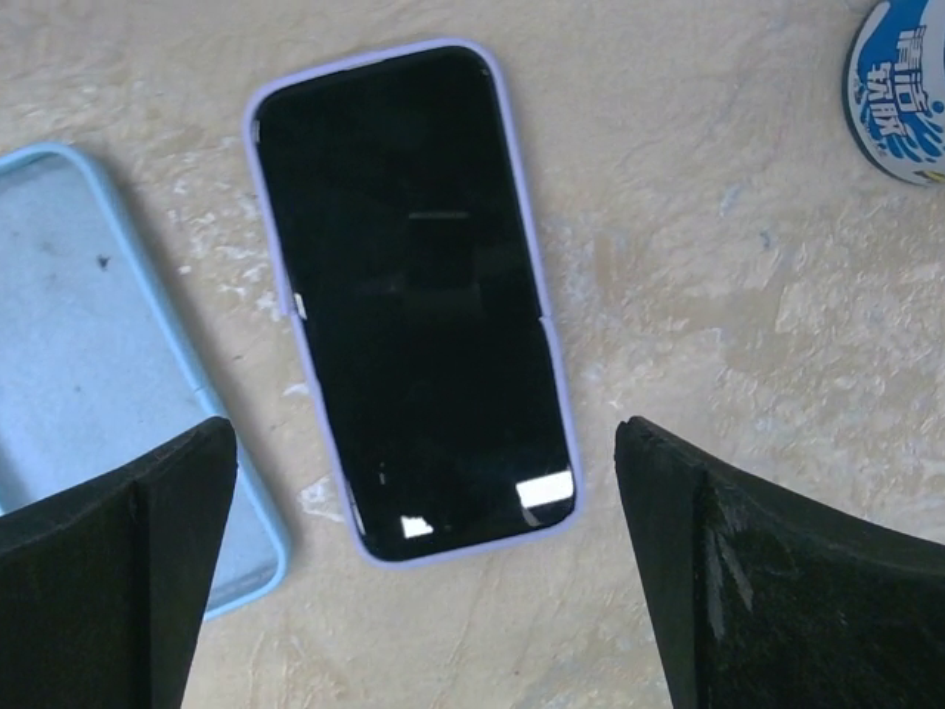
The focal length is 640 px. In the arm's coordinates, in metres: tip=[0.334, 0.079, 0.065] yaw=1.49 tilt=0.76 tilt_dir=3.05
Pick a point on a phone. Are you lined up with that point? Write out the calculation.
Phone: at (383, 155)
Going straight down, the gripper lands at: (425, 395)
Offset right in the picture ≈ -0.012 m
Offset up in the picture ≈ 0.070 m
Picture right, in the arm's axes = (cos(yaw), sin(yaw)) = (cos(1.49), sin(1.49)) = (0.081, 0.997)
Picture up, in the arm's axes = (-sin(yaw), cos(yaw)) = (-0.997, 0.081)
Move = offset right * picture right + offset up * picture up = -0.012 * (0.081, 0.997) + 0.070 * (-0.997, 0.081) = (-0.071, -0.006) m
New position = tip + move = (0.334, 0.079) + (-0.071, -0.006) = (0.263, 0.073) m
Distance to move = sqrt((-0.071)^2 + (-0.006)^2) = 0.071 m
Lined up (within 0.02 m)? 0.071 >= 0.02, so no
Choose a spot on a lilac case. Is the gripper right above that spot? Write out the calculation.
Lilac case: at (371, 58)
Going straight down, the gripper lands at: (425, 395)
Offset right in the picture ≈ -0.015 m
Offset up in the picture ≈ 0.096 m
Picture right, in the arm's axes = (cos(yaw), sin(yaw)) = (cos(1.49), sin(1.49)) = (0.081, 0.997)
Picture up, in the arm's axes = (-sin(yaw), cos(yaw)) = (-0.997, 0.081)
Move = offset right * picture right + offset up * picture up = -0.015 * (0.081, 0.997) + 0.096 * (-0.997, 0.081) = (-0.097, -0.007) m
New position = tip + move = (0.334, 0.079) + (-0.097, -0.007) = (0.237, 0.072) m
Distance to move = sqrt((-0.097)^2 + (-0.007)^2) = 0.097 m
Lined up (within 0.02 m)? 0.097 >= 0.02, so no
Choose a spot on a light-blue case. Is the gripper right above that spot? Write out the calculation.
Light-blue case: at (9, 284)
Going straight down, the gripper lands at: (425, 395)
Offset right in the picture ≈ -0.125 m
Offset up in the picture ≈ 0.034 m
Picture right, in the arm's axes = (cos(yaw), sin(yaw)) = (cos(1.49), sin(1.49)) = (0.081, 0.997)
Picture up, in the arm's axes = (-sin(yaw), cos(yaw)) = (-0.997, 0.081)
Move = offset right * picture right + offset up * picture up = -0.125 * (0.081, 0.997) + 0.034 * (-0.997, 0.081) = (-0.044, -0.122) m
New position = tip + move = (0.334, 0.079) + (-0.044, -0.122) = (0.290, -0.043) m
Distance to move = sqrt((-0.044)^2 + (-0.122)^2) = 0.130 m
Lined up (within 0.02 m)? 0.130 >= 0.02, so no
